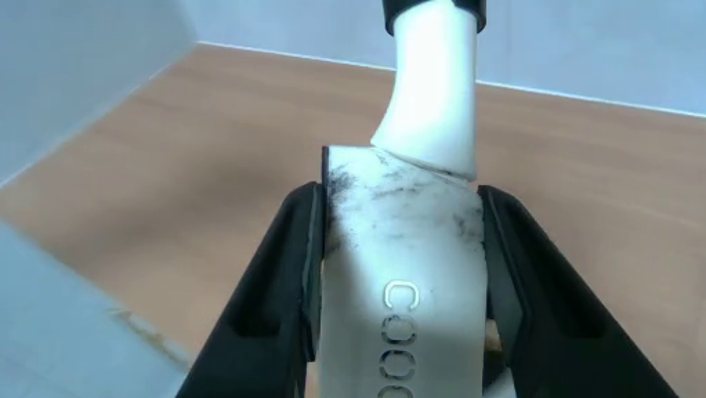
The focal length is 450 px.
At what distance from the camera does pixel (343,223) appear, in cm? Roughly 12.9cm.
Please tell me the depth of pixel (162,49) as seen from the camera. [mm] Its depth is about 1073mm.
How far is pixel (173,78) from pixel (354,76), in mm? Around 481mm, point to point.
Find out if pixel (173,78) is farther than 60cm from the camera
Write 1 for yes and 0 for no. 1
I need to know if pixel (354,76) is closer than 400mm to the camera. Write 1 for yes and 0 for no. 0
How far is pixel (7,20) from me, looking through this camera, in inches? About 33.2in from the camera.
